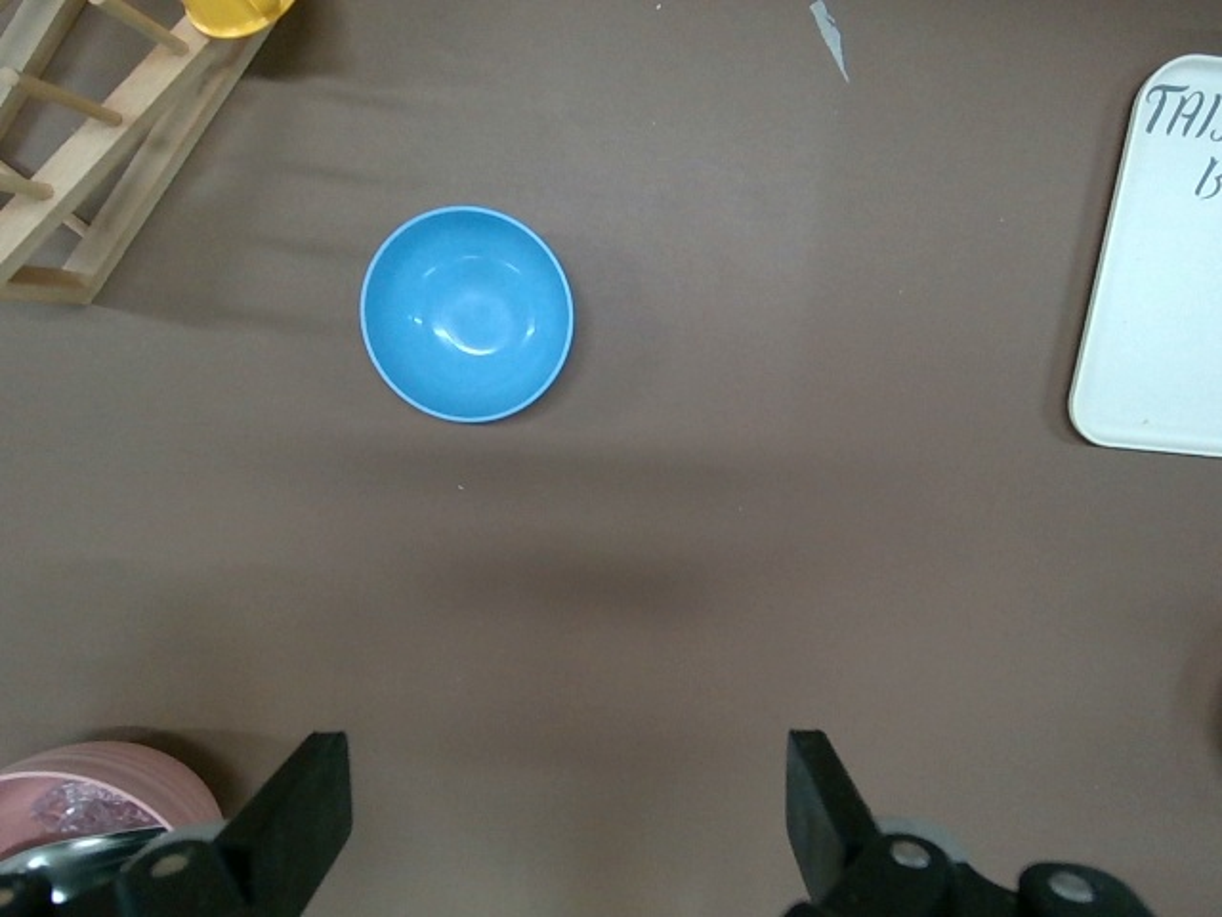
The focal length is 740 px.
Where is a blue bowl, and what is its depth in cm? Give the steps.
Pixel: (464, 295)
Opposite edges: (467, 207), (467, 421)
Size in pixels = 421 - 207 = 214 px
True size ≈ 13.7 cm
Distance from the camera = focal length · true size / size in pixels = 740 · 13.7 / 214 = 47.4 cm
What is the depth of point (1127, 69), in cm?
49.6
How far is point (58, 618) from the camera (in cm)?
55.8
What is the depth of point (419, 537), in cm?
55.2
